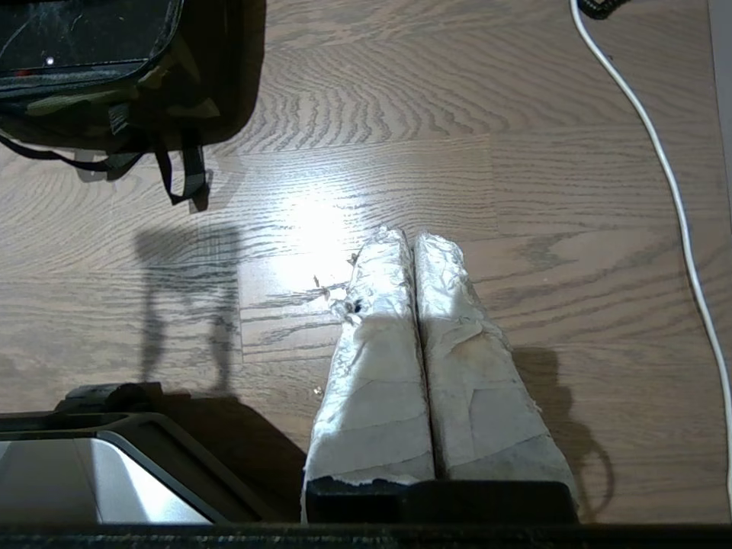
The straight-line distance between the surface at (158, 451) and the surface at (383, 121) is 450 millimetres.
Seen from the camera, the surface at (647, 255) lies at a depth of 599 millimetres.
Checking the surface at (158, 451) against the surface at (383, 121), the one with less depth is the surface at (158, 451).
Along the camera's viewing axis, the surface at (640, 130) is 607 millimetres out.
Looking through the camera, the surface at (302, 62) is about 636 millimetres away.
